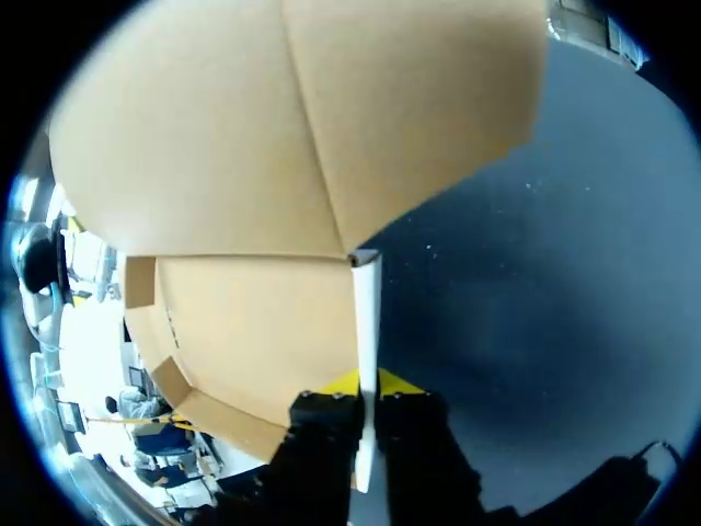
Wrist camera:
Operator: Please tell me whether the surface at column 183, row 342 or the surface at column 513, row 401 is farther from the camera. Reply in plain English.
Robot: Checking the surface at column 183, row 342 against the surface at column 513, row 401, the farther from the camera turns out to be the surface at column 183, row 342.
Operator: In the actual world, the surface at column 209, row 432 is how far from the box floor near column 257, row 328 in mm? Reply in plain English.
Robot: The vector from the surface at column 209, row 432 to the box floor near column 257, row 328 has a length of 111 mm.
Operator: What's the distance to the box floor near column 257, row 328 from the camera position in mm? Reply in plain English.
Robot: In camera coordinates, the box floor near column 257, row 328 has a depth of 127 mm.
